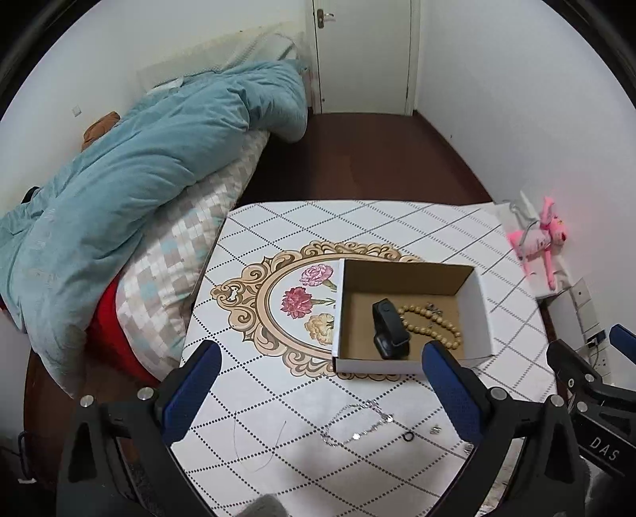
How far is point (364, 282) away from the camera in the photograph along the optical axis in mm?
319

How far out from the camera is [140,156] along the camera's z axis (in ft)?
1.056

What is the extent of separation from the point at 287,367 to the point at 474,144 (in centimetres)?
149.1

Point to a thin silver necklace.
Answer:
(357, 423)

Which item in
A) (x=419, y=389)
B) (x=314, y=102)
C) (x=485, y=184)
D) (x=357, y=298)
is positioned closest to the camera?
(x=419, y=389)

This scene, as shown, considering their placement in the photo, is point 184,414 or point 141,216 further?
point 141,216

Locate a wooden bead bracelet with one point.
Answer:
(433, 321)

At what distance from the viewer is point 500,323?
0.292 metres

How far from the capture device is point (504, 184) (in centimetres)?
87.7

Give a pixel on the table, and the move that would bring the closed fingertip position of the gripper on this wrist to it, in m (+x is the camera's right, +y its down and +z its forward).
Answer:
(396,222), offset (0.137, -0.120, 0.287)

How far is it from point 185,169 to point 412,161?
1.368m

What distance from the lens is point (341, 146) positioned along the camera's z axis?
4.856 ft

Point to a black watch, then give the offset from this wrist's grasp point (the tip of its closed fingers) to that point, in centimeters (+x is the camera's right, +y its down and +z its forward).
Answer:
(389, 327), offset (7.5, 2.8, 12.3)

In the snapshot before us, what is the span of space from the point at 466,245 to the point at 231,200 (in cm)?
49.7

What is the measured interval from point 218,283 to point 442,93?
1.880 m

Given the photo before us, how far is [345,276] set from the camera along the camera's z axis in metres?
0.315

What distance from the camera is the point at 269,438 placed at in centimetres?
23.2

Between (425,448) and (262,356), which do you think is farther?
(262,356)

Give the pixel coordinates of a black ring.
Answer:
(407,437)

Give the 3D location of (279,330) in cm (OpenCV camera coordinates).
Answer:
(-5.5, 8.0, 31.5)

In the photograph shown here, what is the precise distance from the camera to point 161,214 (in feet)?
1.367

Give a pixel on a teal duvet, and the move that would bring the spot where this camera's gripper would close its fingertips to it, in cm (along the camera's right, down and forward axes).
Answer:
(130,175), offset (-32.8, -19.8, 17.3)

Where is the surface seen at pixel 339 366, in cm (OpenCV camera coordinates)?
(2.0, 10.3, 24.7)
